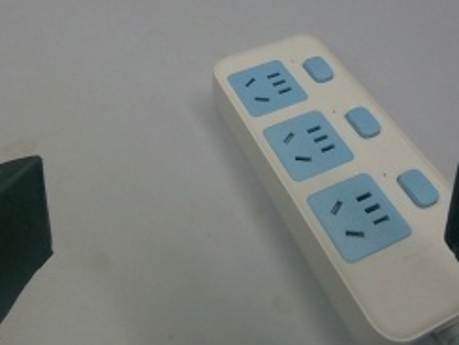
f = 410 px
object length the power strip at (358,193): 16.6 cm
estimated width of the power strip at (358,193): 7.3 cm
